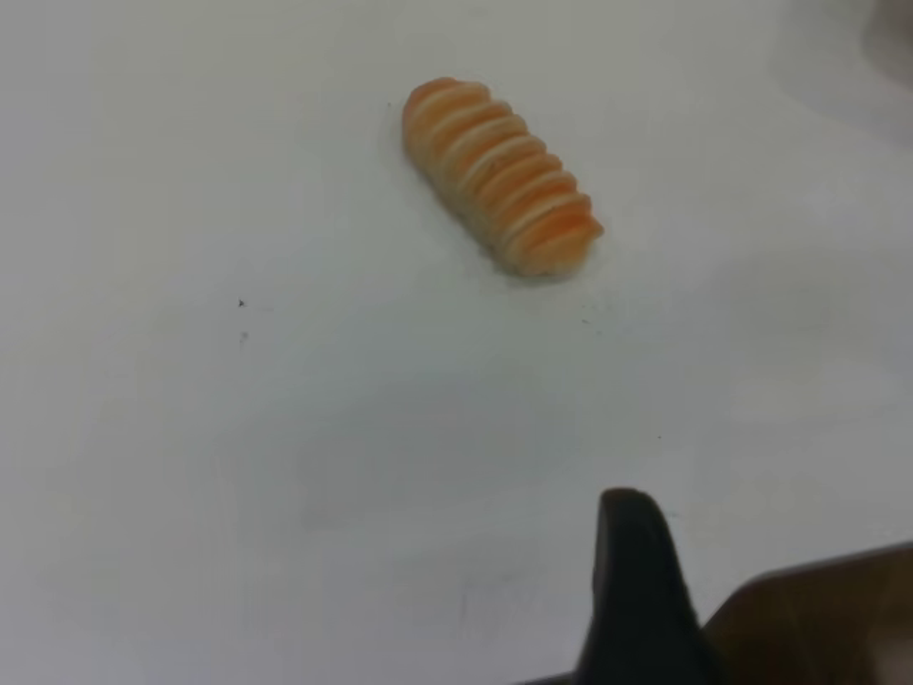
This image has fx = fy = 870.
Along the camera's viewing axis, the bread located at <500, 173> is 46.3 centimeters out.
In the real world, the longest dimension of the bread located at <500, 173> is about 13.8 centimeters.
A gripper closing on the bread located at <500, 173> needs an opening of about 6.2 centimeters.
